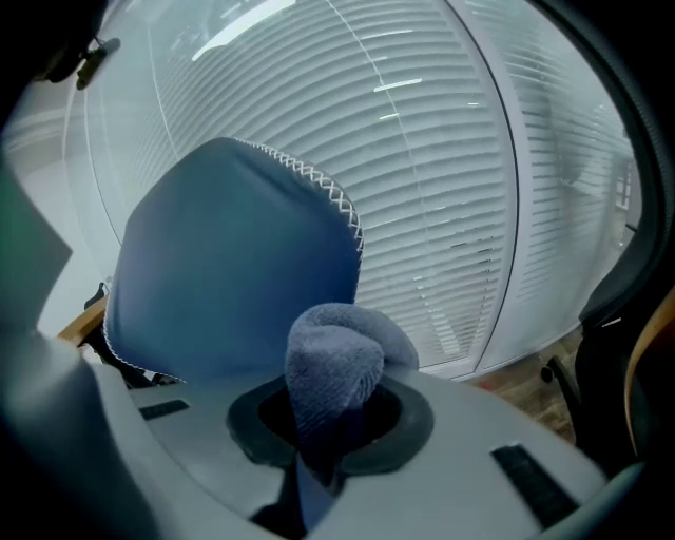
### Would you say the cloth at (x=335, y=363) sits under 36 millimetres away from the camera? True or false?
False

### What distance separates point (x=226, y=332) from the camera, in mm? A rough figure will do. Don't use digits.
One hundred fifty-three millimetres

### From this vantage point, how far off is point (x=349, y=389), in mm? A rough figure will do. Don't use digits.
Sixty-six millimetres

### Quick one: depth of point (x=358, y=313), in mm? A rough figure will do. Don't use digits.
Ninety-four millimetres

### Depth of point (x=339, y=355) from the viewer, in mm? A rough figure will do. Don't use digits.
Sixty-nine millimetres

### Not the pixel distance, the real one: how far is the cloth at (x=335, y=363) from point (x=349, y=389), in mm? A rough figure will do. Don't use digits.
Fifteen millimetres

